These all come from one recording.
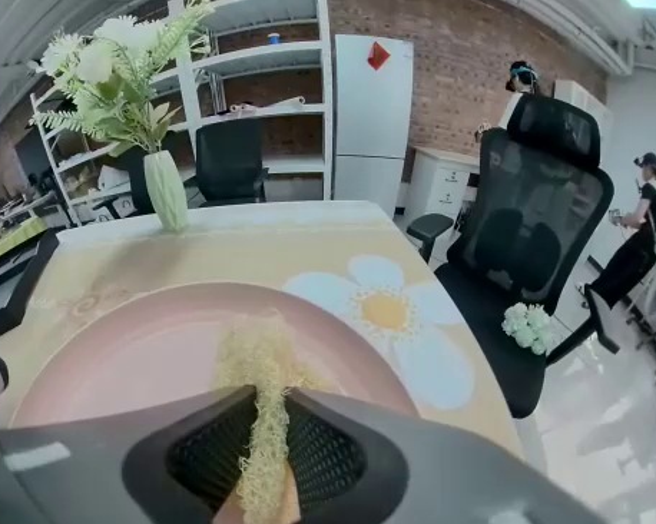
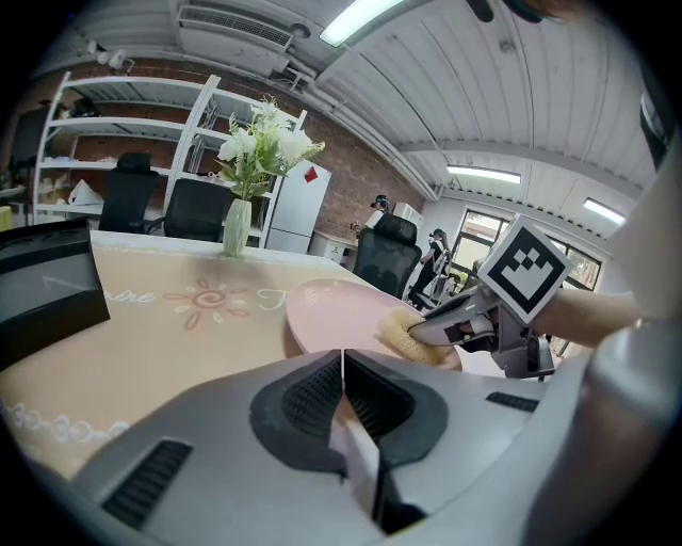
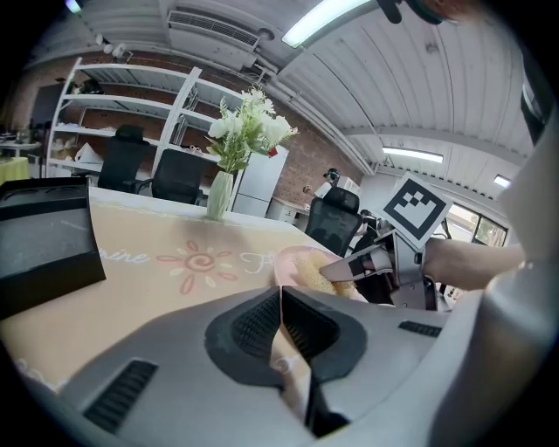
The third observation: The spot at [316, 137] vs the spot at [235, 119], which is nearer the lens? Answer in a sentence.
The spot at [235, 119] is nearer the lens.
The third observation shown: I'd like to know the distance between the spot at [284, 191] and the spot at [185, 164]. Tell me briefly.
Roughly 193.7 cm.
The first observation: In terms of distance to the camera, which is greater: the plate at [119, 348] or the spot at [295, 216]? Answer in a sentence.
The spot at [295, 216] lies farther out.
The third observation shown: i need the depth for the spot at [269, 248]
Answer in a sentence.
It's about 30.1 cm away.
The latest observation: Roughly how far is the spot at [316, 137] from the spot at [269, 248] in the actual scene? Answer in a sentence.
They're about 311.9 cm apart.
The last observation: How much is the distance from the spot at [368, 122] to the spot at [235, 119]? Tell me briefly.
Best guess: 290.3 cm.
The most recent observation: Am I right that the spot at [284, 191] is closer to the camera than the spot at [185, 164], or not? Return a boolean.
False
